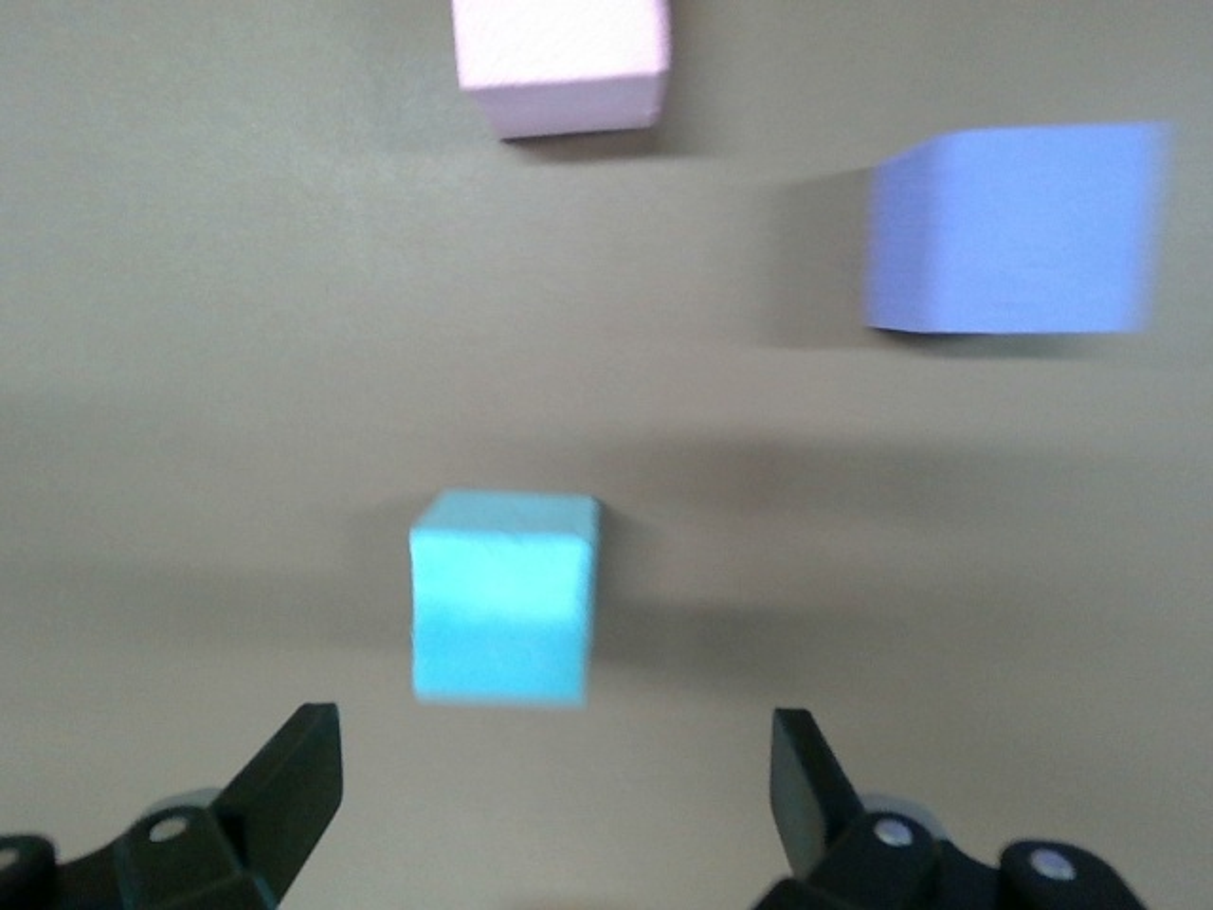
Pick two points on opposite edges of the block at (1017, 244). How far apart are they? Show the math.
Actual size ≈ 6.0 cm
Opposite edges: (1017, 127), (1017, 332)
Size in the image = 332 - 127 = 205 px
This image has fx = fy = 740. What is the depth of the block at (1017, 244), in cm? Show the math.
Distance = focal length · actual size / size in the image = 740 · 6.0 / 205 = 21.7 cm
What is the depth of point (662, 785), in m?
0.332
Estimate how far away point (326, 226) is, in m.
0.289
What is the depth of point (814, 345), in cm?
29.1
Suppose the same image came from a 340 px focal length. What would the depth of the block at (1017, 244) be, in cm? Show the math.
Distance = focal length · actual size / size in the image = 340 · 6.0 / 205 = 10.0 cm
